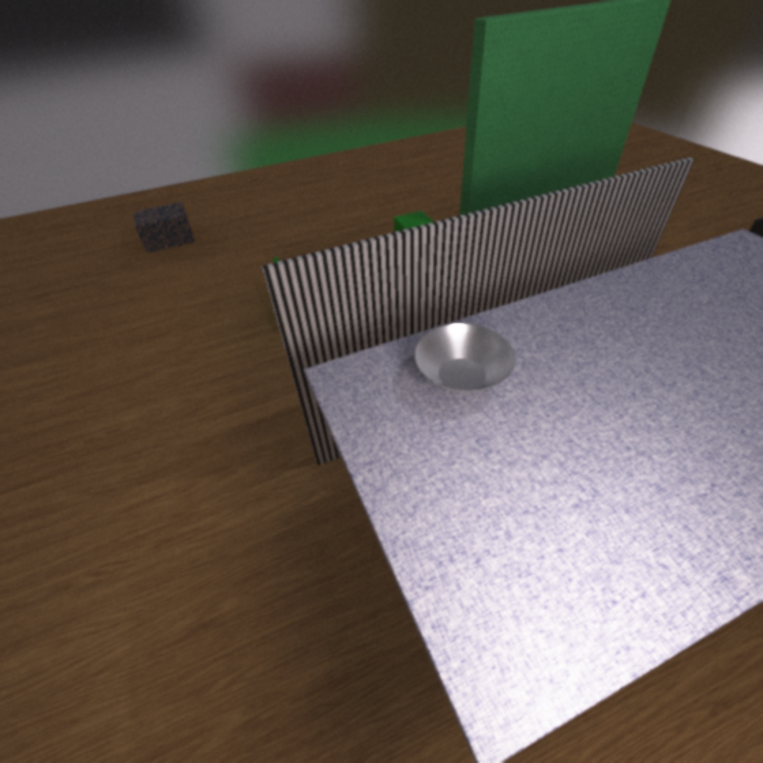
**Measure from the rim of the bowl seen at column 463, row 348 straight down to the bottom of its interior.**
0.07 m

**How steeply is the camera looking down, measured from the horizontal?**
45°

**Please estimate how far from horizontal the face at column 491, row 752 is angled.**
0°

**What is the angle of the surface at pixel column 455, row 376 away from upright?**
90°

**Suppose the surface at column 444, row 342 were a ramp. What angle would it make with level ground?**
47°

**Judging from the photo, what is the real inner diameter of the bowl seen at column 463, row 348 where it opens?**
0.25 m

